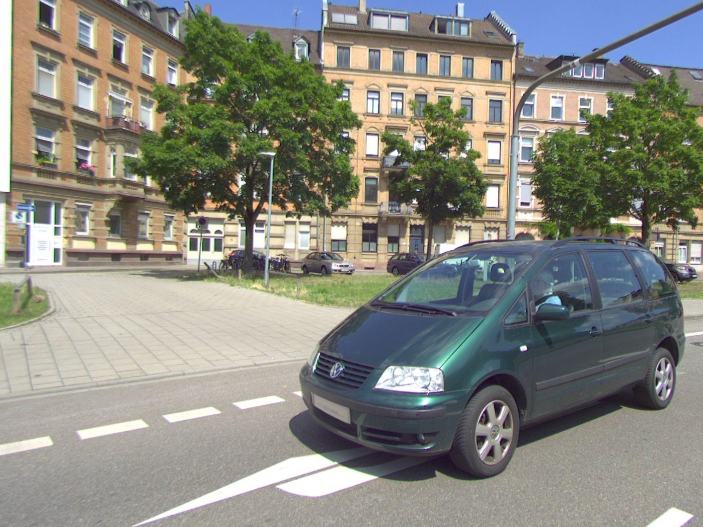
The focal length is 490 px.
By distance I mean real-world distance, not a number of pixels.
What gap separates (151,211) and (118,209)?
8.79 feet

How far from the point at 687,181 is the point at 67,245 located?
33.4 m

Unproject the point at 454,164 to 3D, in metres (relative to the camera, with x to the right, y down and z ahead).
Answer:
(4.72, -4.37, 22.27)

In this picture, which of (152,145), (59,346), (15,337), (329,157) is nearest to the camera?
(59,346)

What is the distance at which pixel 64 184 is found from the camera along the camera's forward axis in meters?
29.4

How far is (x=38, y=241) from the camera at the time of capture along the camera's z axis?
28309 mm

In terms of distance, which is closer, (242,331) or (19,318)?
(242,331)

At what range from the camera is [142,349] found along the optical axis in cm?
761

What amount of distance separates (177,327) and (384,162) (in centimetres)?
3163

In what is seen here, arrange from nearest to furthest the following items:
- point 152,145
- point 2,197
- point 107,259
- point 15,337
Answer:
point 15,337
point 152,145
point 2,197
point 107,259

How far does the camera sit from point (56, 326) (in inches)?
366

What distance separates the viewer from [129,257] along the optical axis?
3392cm

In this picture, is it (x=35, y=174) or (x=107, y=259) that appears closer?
(x=35, y=174)

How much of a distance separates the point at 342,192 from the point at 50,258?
1742cm

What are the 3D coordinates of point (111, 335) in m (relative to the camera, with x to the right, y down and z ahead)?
(-3.99, 1.15, 8.42)

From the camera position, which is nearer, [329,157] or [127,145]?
[329,157]

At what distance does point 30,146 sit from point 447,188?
73.8ft

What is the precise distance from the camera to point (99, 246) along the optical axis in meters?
31.7

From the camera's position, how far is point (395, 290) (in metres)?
4.97

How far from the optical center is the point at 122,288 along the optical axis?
17.2 meters

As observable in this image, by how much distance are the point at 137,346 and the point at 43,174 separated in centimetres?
2539

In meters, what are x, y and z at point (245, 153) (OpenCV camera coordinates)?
(-4.24, -4.27, 20.13)

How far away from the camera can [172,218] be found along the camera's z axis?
124 feet
